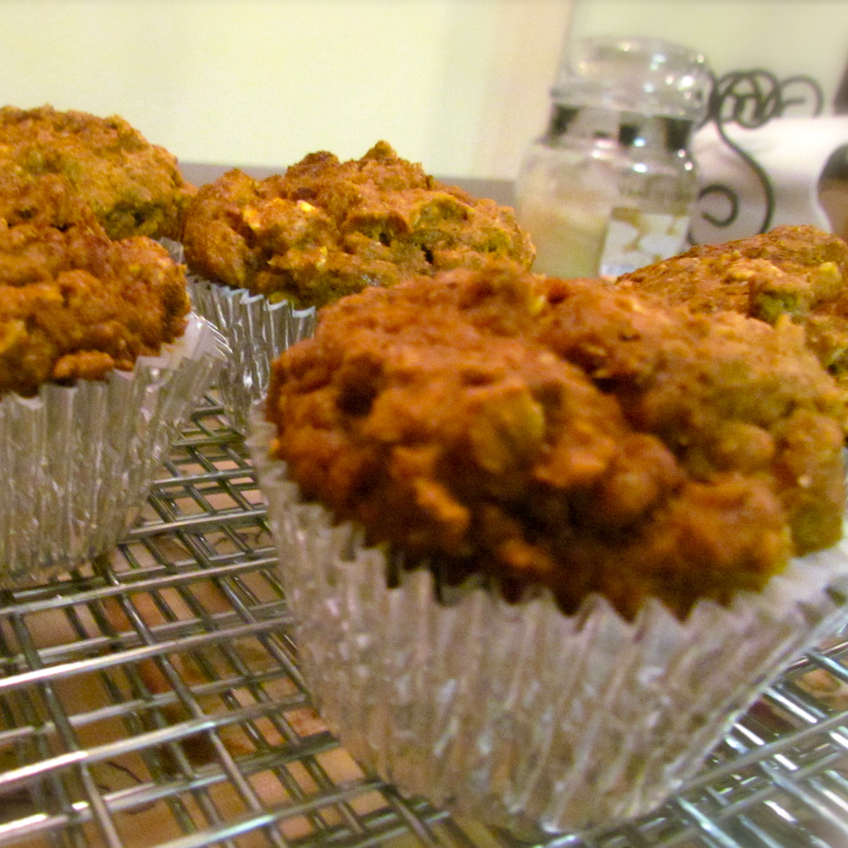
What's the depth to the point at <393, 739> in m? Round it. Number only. 0.15
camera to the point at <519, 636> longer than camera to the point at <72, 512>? No.
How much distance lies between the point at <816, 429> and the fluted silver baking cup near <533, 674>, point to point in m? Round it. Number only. 0.05
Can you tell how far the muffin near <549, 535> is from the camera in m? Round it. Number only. 0.13
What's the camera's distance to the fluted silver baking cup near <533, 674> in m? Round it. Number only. 0.13
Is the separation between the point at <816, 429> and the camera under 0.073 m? No.
